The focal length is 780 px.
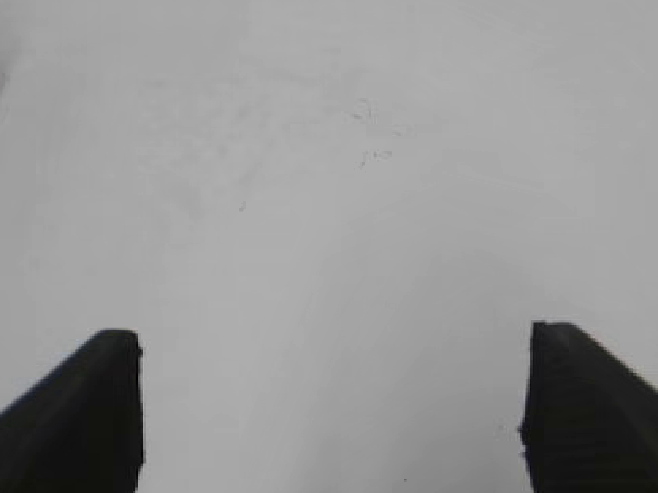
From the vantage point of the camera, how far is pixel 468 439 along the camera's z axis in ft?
1.164

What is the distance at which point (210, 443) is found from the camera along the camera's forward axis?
0.357m

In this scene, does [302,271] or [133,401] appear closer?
[133,401]

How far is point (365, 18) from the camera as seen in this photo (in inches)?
20.72

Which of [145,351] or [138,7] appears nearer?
[145,351]

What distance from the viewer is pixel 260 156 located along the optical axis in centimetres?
45.7

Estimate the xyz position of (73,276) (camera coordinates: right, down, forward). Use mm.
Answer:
(-133, 16, 410)

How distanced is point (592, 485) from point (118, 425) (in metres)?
0.063

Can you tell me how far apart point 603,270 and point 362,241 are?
5.00 inches

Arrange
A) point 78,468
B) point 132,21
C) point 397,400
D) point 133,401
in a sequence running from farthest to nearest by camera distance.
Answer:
point 132,21 > point 397,400 > point 133,401 > point 78,468

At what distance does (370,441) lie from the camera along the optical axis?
1.167 feet

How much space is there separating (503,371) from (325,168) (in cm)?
15.5

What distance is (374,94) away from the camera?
484mm

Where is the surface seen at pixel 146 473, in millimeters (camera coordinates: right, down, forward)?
(-80, 100, 350)

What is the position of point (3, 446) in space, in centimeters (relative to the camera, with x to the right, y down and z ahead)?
(-3.5, 2.1, 8.6)

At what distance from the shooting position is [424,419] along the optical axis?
36.1 centimetres

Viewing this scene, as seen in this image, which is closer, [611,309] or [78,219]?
[611,309]

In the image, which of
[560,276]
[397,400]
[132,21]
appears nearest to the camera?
[397,400]

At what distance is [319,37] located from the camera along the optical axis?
0.517 m

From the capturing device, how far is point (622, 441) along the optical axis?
0.288 ft

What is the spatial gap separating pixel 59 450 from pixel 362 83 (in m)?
0.423

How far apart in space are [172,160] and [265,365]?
14.6cm

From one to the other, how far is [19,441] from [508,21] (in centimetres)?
49.3
